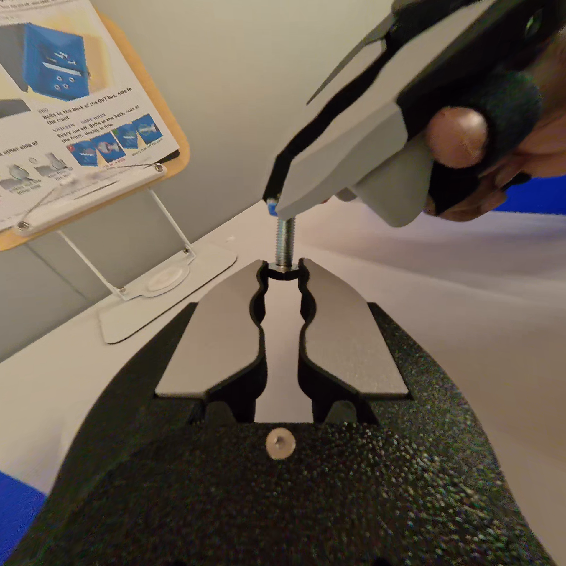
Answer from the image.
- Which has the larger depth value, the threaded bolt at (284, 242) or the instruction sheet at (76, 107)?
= instruction sheet
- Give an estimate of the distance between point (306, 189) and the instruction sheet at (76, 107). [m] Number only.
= 0.426
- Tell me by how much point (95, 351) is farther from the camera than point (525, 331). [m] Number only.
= 0.143
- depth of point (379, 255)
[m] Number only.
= 0.290
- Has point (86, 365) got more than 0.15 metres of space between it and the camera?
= yes
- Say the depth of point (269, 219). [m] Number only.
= 0.495
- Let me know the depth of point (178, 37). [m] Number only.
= 0.429
